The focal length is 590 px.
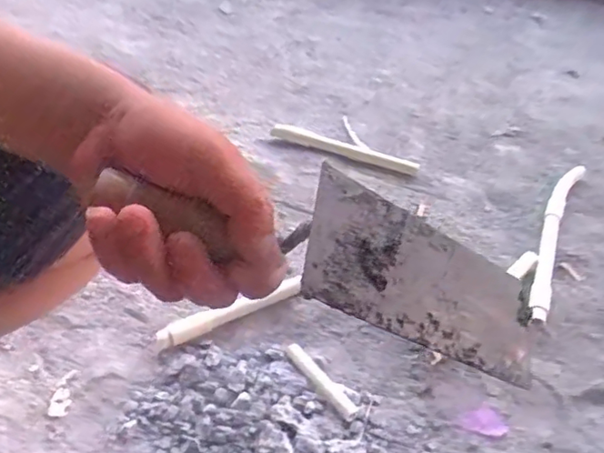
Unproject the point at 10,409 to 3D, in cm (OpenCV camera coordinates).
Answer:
(-30.5, 19.2, 61.7)

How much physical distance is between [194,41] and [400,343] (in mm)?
828

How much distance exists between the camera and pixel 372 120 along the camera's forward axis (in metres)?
1.04

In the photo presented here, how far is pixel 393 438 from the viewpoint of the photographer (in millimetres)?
619

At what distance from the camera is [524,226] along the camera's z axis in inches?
33.63

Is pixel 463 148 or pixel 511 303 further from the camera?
pixel 463 148

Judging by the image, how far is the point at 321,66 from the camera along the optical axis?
1.17 m

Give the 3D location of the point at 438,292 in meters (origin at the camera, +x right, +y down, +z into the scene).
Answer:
(0.073, 0.035, 0.313)

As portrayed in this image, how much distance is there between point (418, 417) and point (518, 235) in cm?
33.1

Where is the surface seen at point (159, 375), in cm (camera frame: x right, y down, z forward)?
(-15.8, 16.5, 65.4)

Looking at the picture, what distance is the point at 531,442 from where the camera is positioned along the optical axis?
625 mm

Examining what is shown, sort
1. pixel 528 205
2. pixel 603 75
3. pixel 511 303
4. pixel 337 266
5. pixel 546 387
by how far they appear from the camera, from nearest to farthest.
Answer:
1. pixel 337 266
2. pixel 511 303
3. pixel 546 387
4. pixel 528 205
5. pixel 603 75

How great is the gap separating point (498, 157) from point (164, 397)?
631 millimetres

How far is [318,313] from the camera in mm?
726

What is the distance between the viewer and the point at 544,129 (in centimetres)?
98.6

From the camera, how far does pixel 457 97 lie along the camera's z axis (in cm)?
106.4

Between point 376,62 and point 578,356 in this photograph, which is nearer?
point 578,356

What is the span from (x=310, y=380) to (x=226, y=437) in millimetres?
111

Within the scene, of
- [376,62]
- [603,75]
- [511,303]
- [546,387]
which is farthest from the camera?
[376,62]

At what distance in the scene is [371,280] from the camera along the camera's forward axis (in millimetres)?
291

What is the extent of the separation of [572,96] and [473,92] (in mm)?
166

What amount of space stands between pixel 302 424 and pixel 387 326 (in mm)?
361

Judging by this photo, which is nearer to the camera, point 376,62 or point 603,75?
point 603,75
